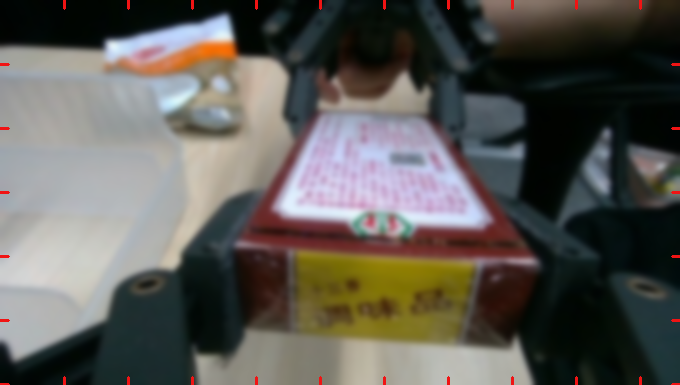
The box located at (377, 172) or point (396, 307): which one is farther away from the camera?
box located at (377, 172)
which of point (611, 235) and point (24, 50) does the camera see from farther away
point (24, 50)
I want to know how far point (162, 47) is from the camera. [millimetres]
429
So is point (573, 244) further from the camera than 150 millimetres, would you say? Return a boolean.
False
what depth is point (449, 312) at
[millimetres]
71
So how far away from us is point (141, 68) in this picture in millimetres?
399
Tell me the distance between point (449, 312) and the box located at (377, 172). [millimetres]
42
